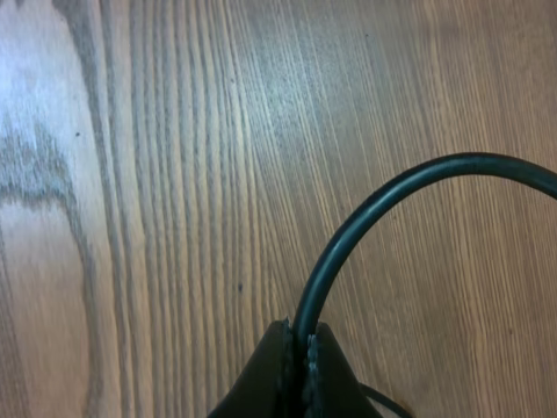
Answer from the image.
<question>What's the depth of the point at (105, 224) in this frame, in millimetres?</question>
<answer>231 millimetres</answer>
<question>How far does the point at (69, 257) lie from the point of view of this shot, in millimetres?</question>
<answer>229 millimetres</answer>
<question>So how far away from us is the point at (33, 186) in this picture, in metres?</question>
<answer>0.230 metres</answer>
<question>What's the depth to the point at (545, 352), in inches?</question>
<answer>9.6 inches</answer>
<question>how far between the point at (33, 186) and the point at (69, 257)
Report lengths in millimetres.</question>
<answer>47 millimetres</answer>
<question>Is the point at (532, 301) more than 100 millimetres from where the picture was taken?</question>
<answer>yes</answer>
